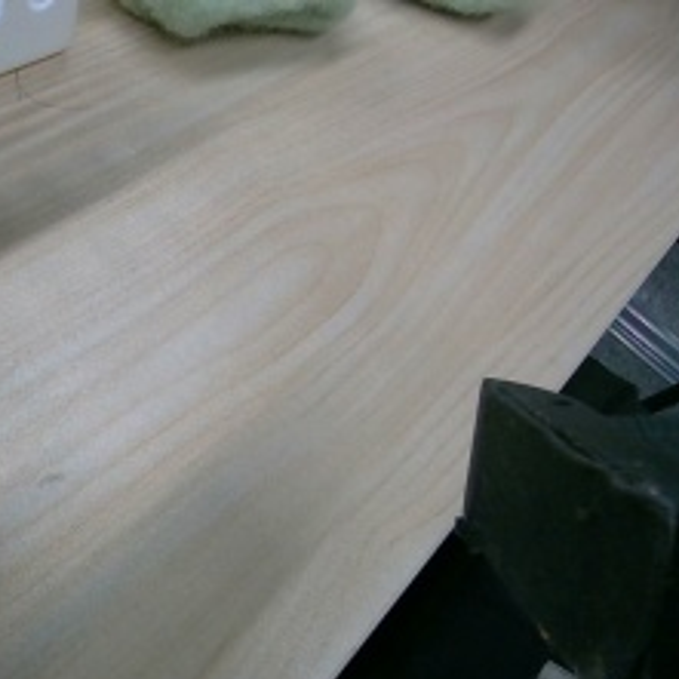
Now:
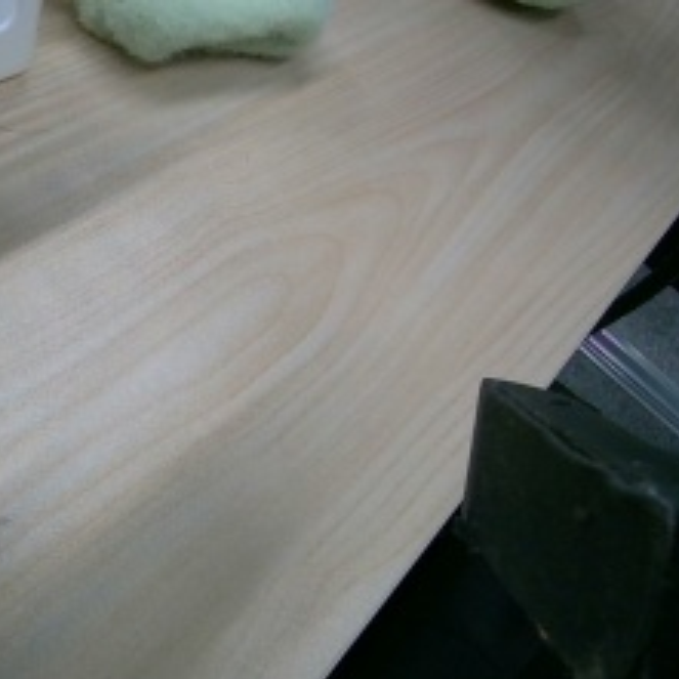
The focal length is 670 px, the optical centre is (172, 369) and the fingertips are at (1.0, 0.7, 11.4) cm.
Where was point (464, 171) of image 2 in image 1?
[502, 139]
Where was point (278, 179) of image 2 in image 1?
[315, 150]
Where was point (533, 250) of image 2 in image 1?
[572, 217]
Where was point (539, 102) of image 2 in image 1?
[577, 71]
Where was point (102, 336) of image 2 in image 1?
[149, 302]
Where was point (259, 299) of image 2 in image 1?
[300, 266]
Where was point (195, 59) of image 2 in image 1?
[230, 35]
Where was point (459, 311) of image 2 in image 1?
[498, 278]
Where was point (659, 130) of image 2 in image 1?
out of view
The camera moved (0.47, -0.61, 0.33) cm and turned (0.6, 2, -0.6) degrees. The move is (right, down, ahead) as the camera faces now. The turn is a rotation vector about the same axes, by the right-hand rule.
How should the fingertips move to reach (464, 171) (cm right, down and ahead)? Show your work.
Same point in image 1: (502, 139)
Lens distortion: small
Without the rotation = (502, 139) rotated by (-0.6, -2, 0.6) degrees = (475, 154)
Shift in y = 154 - 171 = -17 px
Pixels from centre = 154 - 369 = -215 px
Depth = (focal length * move down - pixels from centre * move ahead) / shift = (670 * (-0.61) - (-215) * 0.33) / (-17) = (-408.7 - (-70.95)) / (-17) = -337.75 / (-17) = 19.9 cm
Right of the camera = (x - centre x) * depth / focal length = (464 - 172) * 19.9 / 670 = 8.7 cm
Down from the camera = (y - centre y) * depth / focal length = (171 - 369) * 19.9 / 670 = -5.9 cm
From the fingertips = (right, down, depth) - fingertips = (8.7, -5.9, 19.9) - (1.0, 0.7, 11.4) = (7.7, -6.6, 8.5) cm
Would the fingertips close on that exact spot? no
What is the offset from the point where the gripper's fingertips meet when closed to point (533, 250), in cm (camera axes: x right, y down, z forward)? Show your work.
Same point in image 1: (572, 217)
Lens distortion: small
Without the rotation = (572, 217) rotated by (-0.6, -2, 0.6) degrees = (542, 231)
Shift in y = 231 - 250 = -19 px
Pixels from centre = 231 - 369 = -138 px
Depth = (focal length * move down - pixels from centre * move ahead) / shift = (670 * (-0.61) - (-138) * 0.33) / (-19) = (-408.7 - (-45.54)) / (-19) = -363.16 / (-19) = 19.1 cm
Right of the camera = (x - centre x) * depth / focal length = (533 - 172) * 19.1 / 670 = 10.3 cm
Down from the camera = (y - centre y) * depth / focal length = (250 - 369) * 19.1 / 670 = -3.4 cm
From the fingertips = (right, down, depth) - fingertips = (10.3, -3.4, 19.1) - (1.0, 0.7, 11.4) = (9.3, -4.1, 7.7) cm
Would the fingertips close on that exact spot? no
